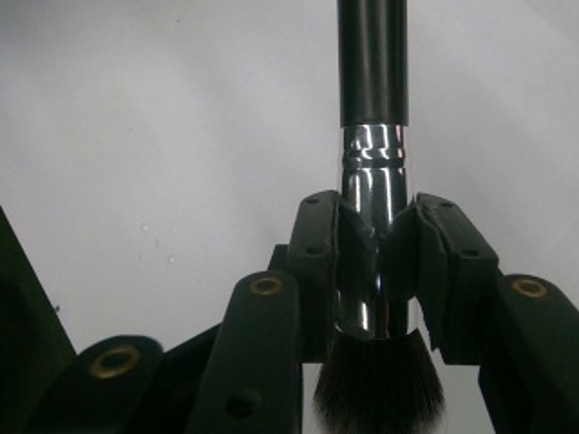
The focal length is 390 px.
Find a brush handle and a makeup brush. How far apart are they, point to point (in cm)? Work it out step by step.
Brush handle: pixel (373, 18), depth ≈ 8.0 cm
Makeup brush: pixel (379, 396), depth ≈ 8.5 cm
Difference in the image plane ≈ 8.0 cm
Depth difference = 8.5 - 8.0 = 0.5 cm
Distance = √(difference in the image plane² + depth difference²) = √(8.0² + 0.5²) = 8.0 cm
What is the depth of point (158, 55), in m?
0.22
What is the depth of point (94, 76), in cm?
21.6
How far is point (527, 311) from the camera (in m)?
0.06
